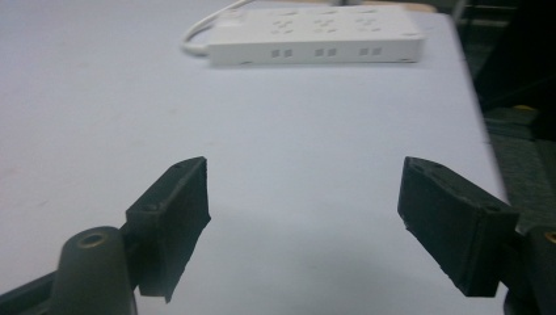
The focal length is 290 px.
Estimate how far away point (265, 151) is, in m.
0.21
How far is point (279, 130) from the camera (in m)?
0.22
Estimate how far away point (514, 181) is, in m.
0.98
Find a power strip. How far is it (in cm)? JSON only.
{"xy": [359, 33], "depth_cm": 28.2}
